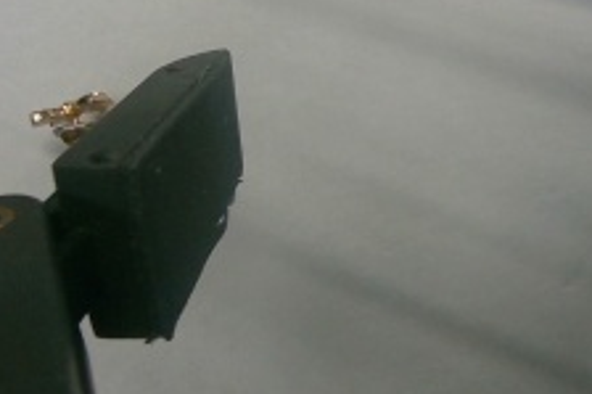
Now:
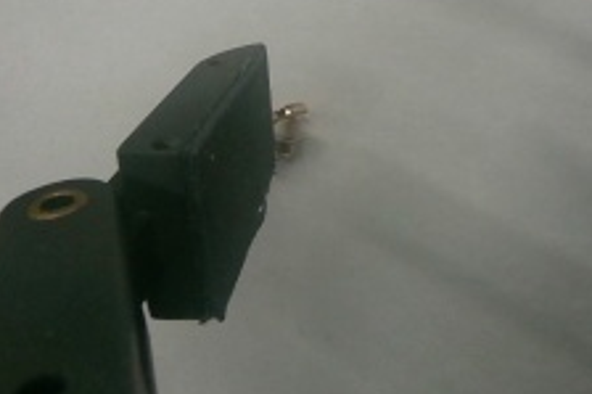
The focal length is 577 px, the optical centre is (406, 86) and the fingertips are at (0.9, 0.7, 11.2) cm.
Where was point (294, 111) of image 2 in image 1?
[94, 100]
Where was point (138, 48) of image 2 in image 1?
out of view
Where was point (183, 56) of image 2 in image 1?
[1, 64]
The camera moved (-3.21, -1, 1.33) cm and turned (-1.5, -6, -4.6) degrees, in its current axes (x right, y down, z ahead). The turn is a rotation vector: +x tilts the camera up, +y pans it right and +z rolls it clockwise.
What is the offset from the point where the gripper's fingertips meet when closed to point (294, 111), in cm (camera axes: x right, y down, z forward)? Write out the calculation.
In image 1: (94, 100)
Lens distortion: small
With the camera's turn undone = (94, 100) rotated by (1.5, 6, 4.6) degrees = (169, 63)
Disparity in x = 169 − 294 = -125 px
Pixels from centre = 169 − 406 = -237 px
Depth = (focal length × move right − pixels from centre × move ahead) / disparity = (577 × (-3.21) − (-237) × 1.33) / (-125) = (-1852.17 − (-315.21)) / (-125) = -1536.96 / (-125) = 12.3 cm
Right of the camera = (x − centre x) × depth / focal length = (294 − 406) × 12.3 / 577 = -2.4 cm
Down from the camera = (y − centre y) × depth / focal length = (111 − 86) × 12.3 / 577 = 0.5 cm
From the fingertips = (right, down, depth) − fingertips = (-2.4, 0.5, 12.3) − (0.9, 0.7, 11.2) = (-3.3, -0.2, 1.1) cm
Would closing now pinch that exact spot? maybe
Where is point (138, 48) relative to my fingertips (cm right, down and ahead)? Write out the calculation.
In image 1: out of view, so can't triangulate
Depth by eye ≈ 14.4 cm
Right of the camera = (x − centre x) × depth / focal length = (138 − 406) × 14.4 / 577 = -6.7 cm
Down from the camera = (y − centre y) × depth / focal length = (48 − 86) × 14.4 / 577 = -0.9 cm
From the fingertips = (right, down, depth) − fingertips = (-6.7, -0.9, 14.4) − (0.9, 0.7, 11.2) = (-7.6, -1.6, 3.2) cm
Would closing now pinch that exact spot? no
